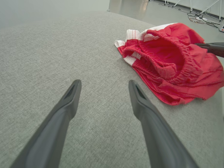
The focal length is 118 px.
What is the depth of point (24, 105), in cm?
11.9
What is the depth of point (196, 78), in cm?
15.9
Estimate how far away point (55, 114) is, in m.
0.07
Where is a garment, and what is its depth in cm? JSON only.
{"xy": [171, 64], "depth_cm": 16.1}
